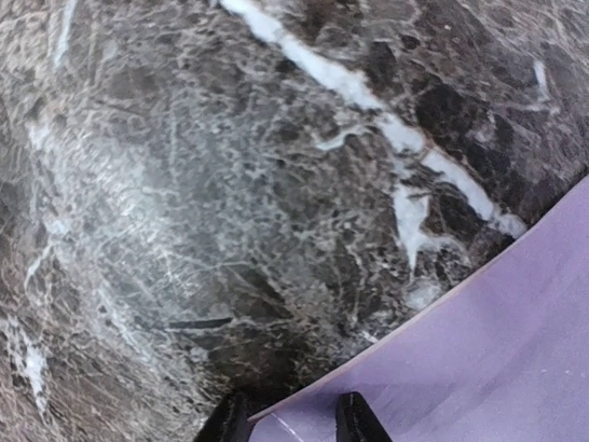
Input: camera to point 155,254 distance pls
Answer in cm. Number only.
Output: 8.7
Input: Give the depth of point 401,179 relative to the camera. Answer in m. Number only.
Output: 0.084
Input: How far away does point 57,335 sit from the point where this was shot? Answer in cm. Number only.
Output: 9.1
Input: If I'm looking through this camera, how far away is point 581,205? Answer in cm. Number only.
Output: 8.5
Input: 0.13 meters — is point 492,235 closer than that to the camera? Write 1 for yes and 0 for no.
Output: 1
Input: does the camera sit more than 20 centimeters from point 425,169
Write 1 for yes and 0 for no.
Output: 0
